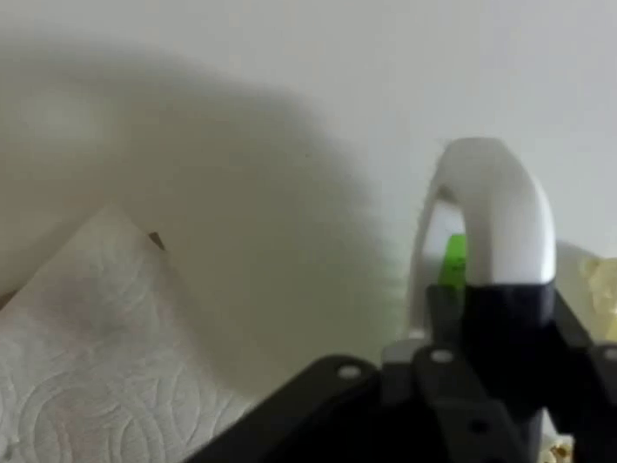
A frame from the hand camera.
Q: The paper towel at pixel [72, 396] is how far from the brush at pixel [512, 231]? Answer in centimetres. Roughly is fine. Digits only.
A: 17
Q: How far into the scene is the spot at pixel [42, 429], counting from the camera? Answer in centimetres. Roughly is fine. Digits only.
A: 24
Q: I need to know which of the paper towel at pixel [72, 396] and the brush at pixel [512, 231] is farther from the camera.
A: paper towel
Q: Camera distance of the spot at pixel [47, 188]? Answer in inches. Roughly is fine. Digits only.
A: 9
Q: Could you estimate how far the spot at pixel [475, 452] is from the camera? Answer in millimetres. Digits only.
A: 88
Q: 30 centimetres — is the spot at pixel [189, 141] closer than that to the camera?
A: yes
